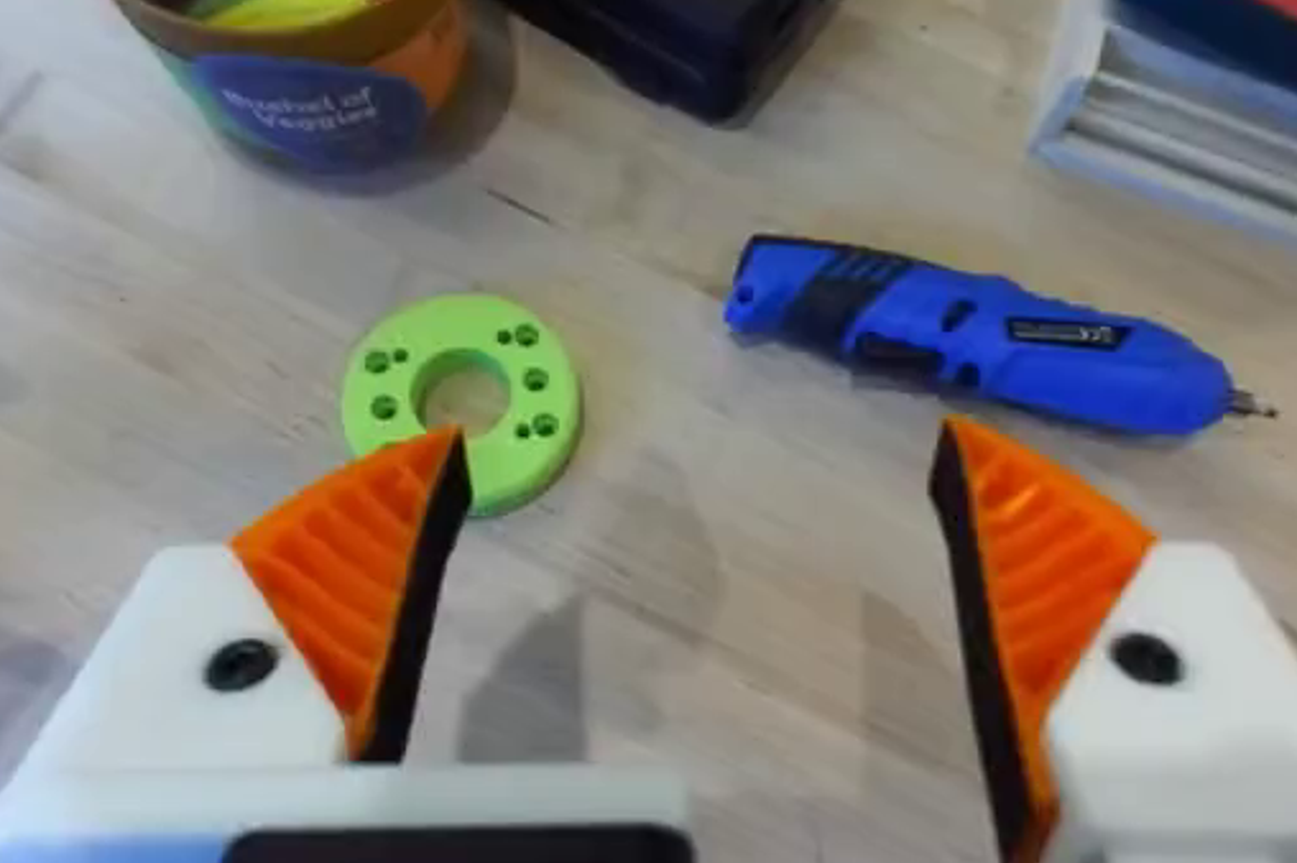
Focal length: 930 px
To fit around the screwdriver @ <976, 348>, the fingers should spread 5 cm.
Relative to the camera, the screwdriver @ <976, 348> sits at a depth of 36 cm.
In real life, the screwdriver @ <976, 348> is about 23 cm long.
